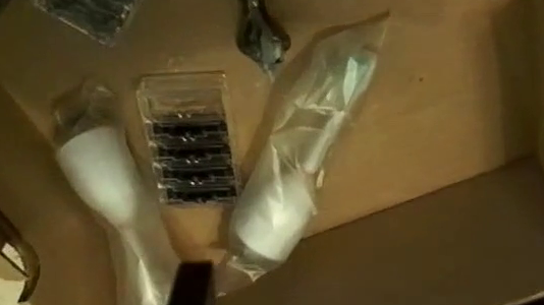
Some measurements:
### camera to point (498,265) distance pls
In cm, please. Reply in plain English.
Measured from the camera, point (498,265) is 35.6 cm away.

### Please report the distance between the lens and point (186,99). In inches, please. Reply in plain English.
Point (186,99) lies at roughly 15.7 in from the camera.

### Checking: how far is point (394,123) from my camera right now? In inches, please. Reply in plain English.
Point (394,123) has a depth from the camera of 15.4 in.

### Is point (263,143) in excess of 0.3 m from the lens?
yes

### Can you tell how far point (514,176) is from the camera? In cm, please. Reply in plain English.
The z-distance from the camera to point (514,176) is 39.0 cm.

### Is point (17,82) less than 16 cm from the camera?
no

